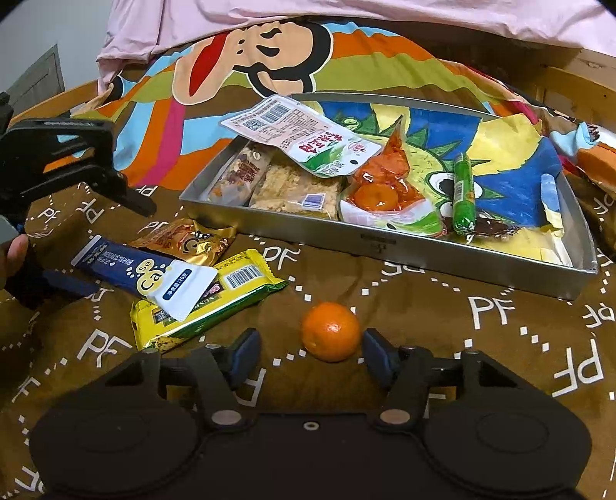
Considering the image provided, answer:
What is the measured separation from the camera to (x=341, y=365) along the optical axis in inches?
5.82

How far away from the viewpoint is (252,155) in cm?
26.0

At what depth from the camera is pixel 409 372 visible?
0.255 ft

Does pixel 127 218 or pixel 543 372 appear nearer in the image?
pixel 543 372

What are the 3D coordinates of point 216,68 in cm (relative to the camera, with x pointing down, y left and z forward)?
(-34.9, 16.8, 40.1)

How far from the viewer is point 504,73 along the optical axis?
0.475 m

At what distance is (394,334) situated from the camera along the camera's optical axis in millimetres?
156

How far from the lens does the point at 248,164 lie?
25.2 centimetres

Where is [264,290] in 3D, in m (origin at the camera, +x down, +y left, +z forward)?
(0.016, 0.031, 0.185)

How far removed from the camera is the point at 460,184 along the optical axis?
0.210 meters

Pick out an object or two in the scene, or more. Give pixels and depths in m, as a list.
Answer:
- tray (385, 246): 0.191 m

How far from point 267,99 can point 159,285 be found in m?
0.256

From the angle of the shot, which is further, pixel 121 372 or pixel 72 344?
pixel 72 344

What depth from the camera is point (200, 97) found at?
1.224ft

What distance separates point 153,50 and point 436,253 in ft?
2.740

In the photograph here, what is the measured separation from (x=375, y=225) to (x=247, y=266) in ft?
0.317

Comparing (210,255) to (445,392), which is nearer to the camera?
(445,392)

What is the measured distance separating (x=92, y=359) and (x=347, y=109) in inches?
15.81
